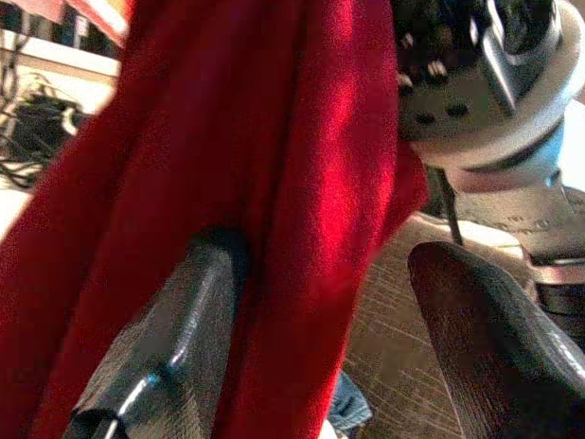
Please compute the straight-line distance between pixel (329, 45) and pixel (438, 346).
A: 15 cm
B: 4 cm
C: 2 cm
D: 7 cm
D
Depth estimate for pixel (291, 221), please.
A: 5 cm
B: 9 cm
B
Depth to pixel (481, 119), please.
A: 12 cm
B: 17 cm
A
